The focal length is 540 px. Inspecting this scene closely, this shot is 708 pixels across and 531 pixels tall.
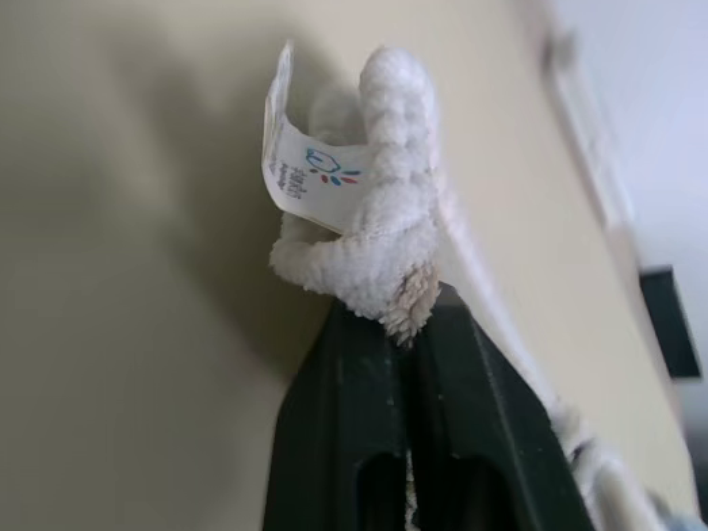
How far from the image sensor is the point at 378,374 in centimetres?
6.4

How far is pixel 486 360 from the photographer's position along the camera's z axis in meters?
0.067

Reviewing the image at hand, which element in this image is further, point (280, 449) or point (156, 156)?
point (156, 156)

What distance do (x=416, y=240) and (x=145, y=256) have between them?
0.045m

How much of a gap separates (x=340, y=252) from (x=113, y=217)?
40mm

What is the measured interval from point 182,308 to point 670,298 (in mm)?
812

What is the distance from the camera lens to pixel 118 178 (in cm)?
8.7

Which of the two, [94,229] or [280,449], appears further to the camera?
[94,229]

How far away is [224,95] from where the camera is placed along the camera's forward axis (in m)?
0.110

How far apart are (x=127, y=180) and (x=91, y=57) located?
0.022 m

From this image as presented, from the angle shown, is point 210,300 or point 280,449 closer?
point 280,449

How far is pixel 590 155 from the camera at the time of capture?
1.682ft

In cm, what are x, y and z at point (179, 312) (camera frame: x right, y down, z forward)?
(-2.9, 0.8, 8.9)

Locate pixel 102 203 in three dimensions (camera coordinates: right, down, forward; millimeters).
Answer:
(-40, -10, 84)

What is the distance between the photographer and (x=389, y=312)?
0.228 ft

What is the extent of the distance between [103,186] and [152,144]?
0.52 inches

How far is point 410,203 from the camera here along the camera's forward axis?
7.5 centimetres

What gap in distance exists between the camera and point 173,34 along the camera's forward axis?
0.340ft

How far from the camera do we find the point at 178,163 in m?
0.097

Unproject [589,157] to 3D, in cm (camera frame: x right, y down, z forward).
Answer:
(22.7, -10.4, 51.5)

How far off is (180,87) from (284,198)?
0.030 meters
